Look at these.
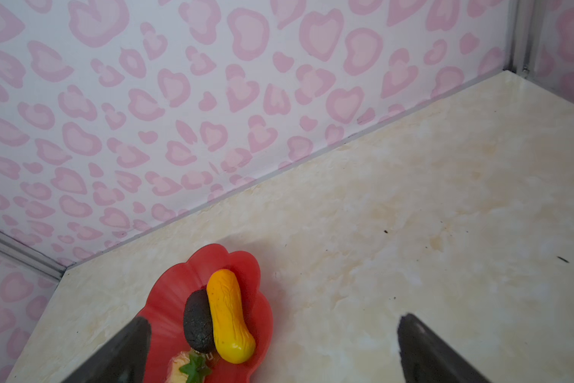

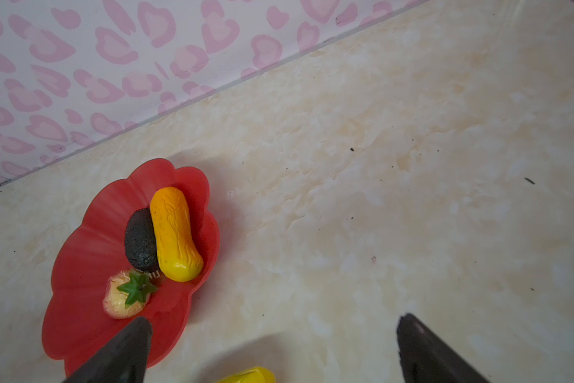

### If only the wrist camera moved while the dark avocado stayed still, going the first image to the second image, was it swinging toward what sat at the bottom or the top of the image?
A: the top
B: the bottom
B: the bottom

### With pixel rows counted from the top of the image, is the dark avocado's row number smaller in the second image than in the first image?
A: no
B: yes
B: yes

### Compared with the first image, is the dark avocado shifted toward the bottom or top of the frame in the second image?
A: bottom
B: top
B: top

